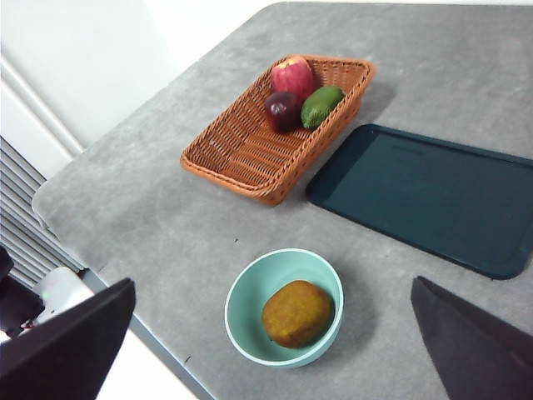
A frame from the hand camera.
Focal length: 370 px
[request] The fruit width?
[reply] 6.9 cm
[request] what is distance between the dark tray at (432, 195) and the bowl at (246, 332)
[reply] 26.8 cm
